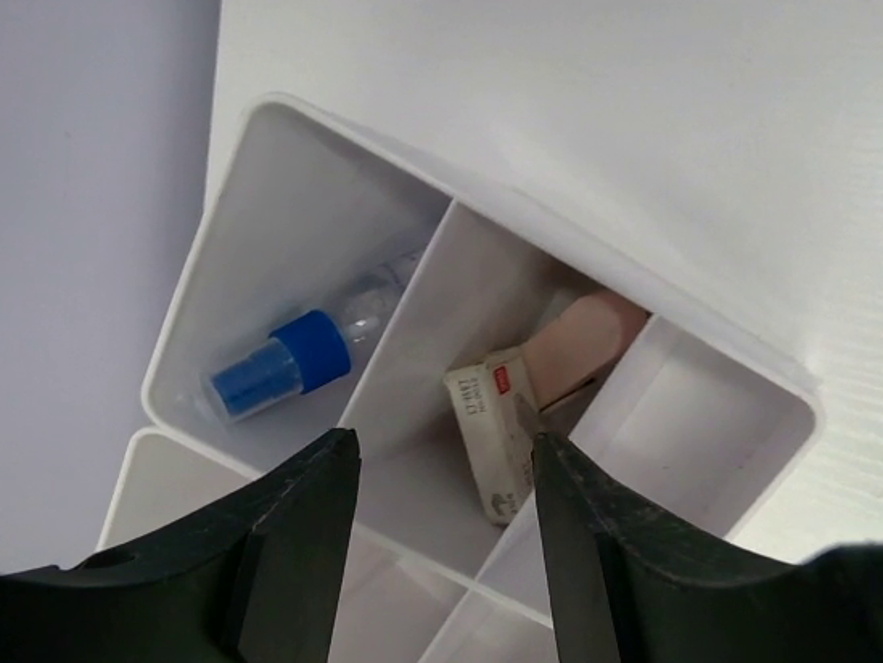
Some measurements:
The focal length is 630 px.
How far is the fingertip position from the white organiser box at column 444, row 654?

approximately 9.0 cm

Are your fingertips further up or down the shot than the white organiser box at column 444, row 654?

up

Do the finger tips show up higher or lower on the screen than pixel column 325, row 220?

lower

